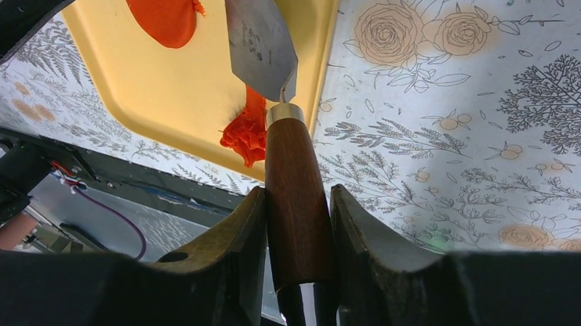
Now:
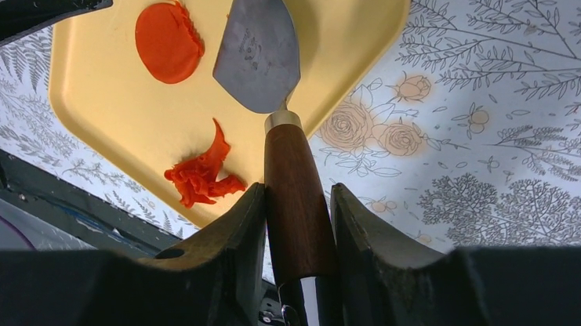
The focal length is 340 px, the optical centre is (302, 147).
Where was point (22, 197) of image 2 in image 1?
[110, 185]
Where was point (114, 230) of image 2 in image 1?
[191, 200]
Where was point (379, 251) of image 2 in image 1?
on the gripper
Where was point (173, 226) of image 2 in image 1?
[240, 187]
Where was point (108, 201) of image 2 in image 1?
[177, 175]
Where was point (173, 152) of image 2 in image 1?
[216, 117]
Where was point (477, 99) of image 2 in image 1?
out of view
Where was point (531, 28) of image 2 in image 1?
out of view
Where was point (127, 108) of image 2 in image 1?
[160, 79]
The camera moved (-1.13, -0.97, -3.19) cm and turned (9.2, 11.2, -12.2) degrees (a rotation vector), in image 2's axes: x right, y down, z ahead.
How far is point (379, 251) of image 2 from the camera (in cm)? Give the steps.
Same point in image 1: it moves with the camera, so can't triangulate
Estimated depth: about 7.3 cm
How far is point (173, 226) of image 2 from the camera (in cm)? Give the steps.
Same point in image 1: (240, 187)
Lens distortion: small
Corrected for the turn = (240, 187) rotated by (-9.2, -11.2, 12.2) degrees = (151, 225)
Shift in x = 151 - 173 = -22 px
Pixels from centre = 151 - 302 = -151 px
Depth = (focal length * move right - pixels from centre * move ahead) / shift = (340 * (-1.13) - (-151) * (-3.19)) / (-22) = (-384.2 - 481.69) / (-22) = -865.89 / (-22) = 39.4 cm
